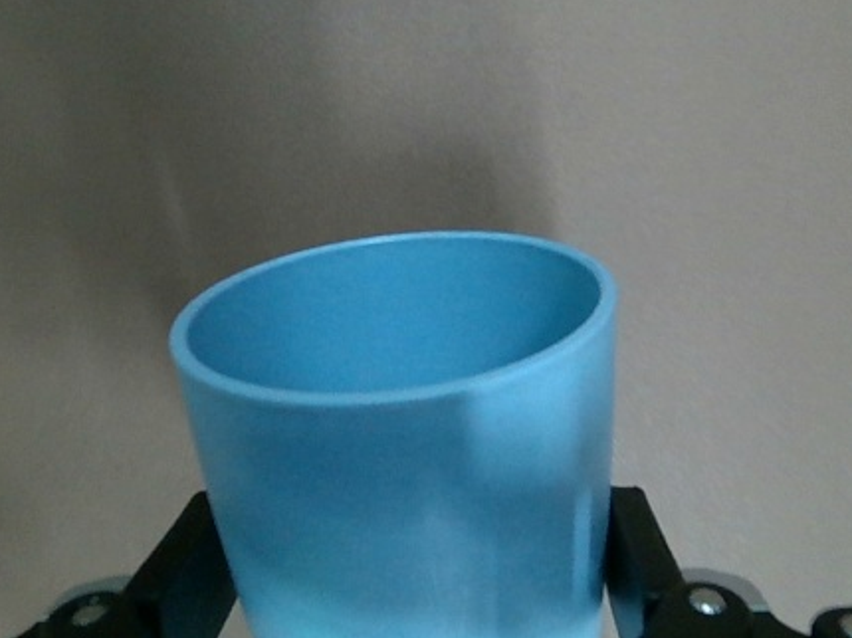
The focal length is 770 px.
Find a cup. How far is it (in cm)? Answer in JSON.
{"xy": [399, 395], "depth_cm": 11.3}
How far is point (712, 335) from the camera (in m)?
0.21
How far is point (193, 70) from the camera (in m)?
0.19
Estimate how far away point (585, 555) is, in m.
0.14
